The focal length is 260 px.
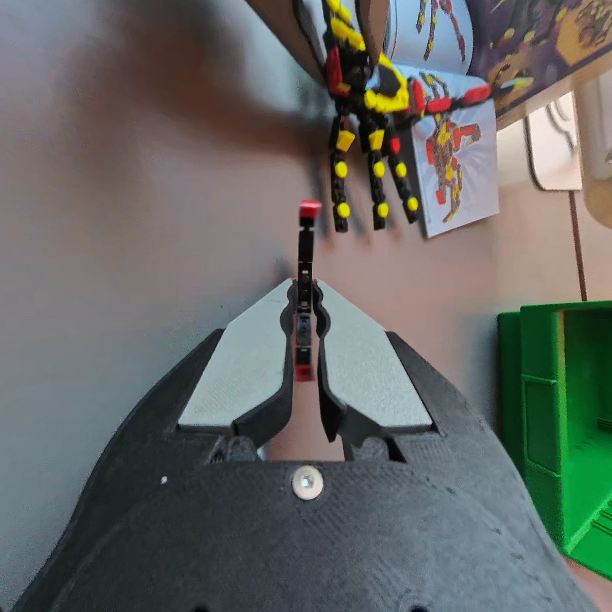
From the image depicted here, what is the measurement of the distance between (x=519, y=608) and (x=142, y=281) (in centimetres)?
14.5

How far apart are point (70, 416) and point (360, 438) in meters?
0.119

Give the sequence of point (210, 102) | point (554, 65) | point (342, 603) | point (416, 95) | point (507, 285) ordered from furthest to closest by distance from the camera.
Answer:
point (507, 285) → point (554, 65) → point (416, 95) → point (210, 102) → point (342, 603)

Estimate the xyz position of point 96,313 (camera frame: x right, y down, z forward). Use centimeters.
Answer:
(-9.1, 0.3, 11.1)

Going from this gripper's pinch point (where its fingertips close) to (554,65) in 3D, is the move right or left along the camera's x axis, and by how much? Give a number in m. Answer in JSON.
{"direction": "right", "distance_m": 0.186}

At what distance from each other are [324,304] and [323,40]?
16.5 centimetres

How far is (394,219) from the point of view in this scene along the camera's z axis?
0.638ft

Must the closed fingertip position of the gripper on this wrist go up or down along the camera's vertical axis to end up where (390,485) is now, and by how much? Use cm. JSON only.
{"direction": "down", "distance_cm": 4.9}

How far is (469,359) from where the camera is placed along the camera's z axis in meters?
0.236

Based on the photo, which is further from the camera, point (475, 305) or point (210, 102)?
point (475, 305)

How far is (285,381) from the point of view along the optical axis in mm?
75

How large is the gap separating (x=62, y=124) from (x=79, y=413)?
4.75 inches

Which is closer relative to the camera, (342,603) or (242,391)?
(342,603)

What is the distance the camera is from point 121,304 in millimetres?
115

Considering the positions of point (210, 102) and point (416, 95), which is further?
point (416, 95)

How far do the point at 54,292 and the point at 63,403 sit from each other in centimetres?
4.6

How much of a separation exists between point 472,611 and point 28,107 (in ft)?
0.631

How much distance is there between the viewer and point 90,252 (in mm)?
110

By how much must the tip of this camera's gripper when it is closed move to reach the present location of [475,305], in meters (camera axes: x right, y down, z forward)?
(0.161, 0.014, 0.090)

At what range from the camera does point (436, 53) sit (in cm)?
20.5

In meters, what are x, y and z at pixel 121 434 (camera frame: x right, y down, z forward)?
(-0.045, 0.031, 0.062)

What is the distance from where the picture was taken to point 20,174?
0.330 feet

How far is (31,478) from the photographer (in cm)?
10.1

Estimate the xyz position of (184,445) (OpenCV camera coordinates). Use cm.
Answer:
(-2.8, 3.2, 6.0)

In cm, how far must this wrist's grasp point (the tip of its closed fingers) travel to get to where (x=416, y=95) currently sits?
14.1

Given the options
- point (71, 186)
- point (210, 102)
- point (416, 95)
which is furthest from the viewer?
point (416, 95)

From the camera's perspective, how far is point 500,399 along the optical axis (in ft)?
0.852
